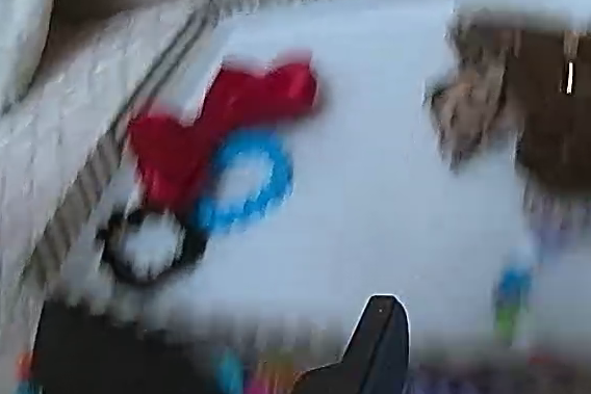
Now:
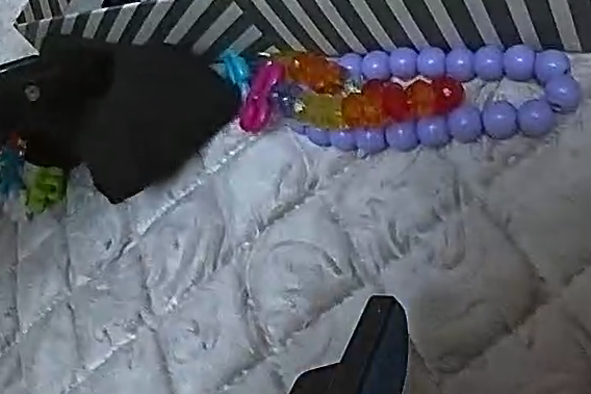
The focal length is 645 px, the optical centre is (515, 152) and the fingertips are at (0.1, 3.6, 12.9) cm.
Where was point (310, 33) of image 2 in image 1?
[293, 358]
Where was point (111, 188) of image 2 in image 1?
out of view
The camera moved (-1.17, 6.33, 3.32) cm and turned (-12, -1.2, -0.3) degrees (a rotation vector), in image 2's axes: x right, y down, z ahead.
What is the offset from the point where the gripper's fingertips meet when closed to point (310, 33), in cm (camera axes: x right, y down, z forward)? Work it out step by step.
In image 1: (293, 358)
Lens distortion: too large to triangulate
Estimated depth ≈ 18.6 cm
Right of the camera ≈ -6.2 cm
Down from the camera ≈ -3.6 cm
Offset = (right, down, depth) - fingertips = (-6.2, -3.6, 18.6) - (0.1, 3.6, 12.9) = (-6.3, -7.2, 5.7) cm
Between the fingers? no
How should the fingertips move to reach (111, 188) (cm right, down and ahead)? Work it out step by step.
In image 1: out of view, so can't triangulate
Estimated depth ≈ 17.9 cm
Right of the camera ≈ -13.1 cm
Down from the camera ≈ 1.2 cm
Offset = (right, down, depth) - fingertips = (-13.1, 1.2, 17.9) - (0.1, 3.6, 12.9) = (-13.2, -2.4, 5.0) cm
Between the fingers? no
